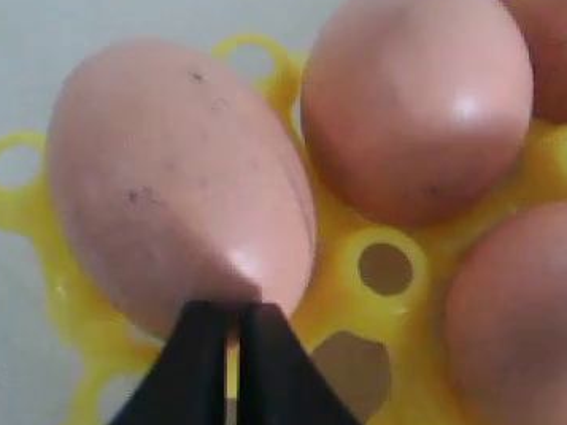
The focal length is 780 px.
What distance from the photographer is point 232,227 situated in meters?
0.118

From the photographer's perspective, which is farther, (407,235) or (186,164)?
(407,235)

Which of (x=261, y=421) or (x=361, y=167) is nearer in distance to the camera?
(x=261, y=421)

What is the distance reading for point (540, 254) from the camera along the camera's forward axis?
121 millimetres

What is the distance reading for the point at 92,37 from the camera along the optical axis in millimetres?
208

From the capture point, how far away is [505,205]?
152mm

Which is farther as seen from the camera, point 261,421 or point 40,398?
point 40,398

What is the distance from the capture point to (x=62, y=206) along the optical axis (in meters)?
0.128

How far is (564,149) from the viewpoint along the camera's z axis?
151 millimetres

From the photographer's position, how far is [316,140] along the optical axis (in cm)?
14.9

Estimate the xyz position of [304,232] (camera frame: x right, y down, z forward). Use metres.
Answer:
(0.003, 0.003, 0.130)

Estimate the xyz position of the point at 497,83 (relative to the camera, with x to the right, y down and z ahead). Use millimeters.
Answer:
(36, -22, 134)

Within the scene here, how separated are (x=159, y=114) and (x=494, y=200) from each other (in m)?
0.068

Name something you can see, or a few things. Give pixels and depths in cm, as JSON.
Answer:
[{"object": "tray", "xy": [531, 162], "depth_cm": 15.4}, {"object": "corner egg", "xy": [175, 178], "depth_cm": 11.8}]

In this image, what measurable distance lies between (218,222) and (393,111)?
37 millimetres

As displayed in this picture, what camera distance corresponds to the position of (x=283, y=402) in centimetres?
9.1

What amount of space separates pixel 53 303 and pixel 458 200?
0.259 feet

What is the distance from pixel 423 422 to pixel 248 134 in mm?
57
